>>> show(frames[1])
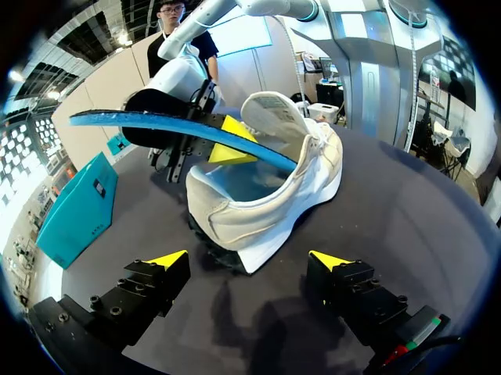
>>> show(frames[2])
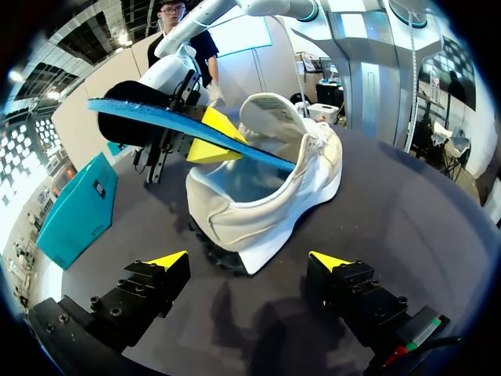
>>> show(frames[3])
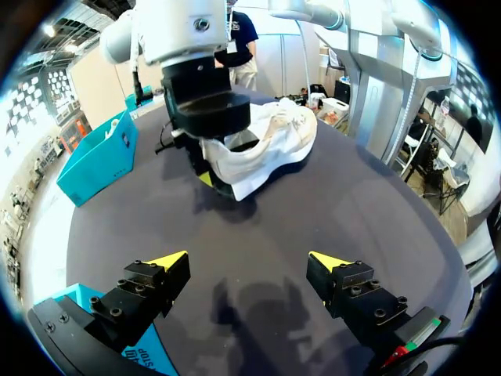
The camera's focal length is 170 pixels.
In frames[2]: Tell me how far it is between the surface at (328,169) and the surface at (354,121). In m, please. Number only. 0.630
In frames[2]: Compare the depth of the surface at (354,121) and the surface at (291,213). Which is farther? surface at (354,121)
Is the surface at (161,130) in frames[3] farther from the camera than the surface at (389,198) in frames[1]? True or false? true
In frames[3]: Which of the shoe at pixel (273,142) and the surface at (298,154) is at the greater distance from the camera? surface at (298,154)
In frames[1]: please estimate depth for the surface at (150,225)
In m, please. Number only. 0.277
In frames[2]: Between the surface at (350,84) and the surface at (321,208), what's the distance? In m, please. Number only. 0.668
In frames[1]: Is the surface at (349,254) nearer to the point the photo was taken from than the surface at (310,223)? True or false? true
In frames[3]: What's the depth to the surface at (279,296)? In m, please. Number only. 0.201
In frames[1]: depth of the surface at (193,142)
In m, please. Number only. 0.175
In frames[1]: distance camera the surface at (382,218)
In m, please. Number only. 0.175
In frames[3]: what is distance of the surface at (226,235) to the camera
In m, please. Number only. 0.275
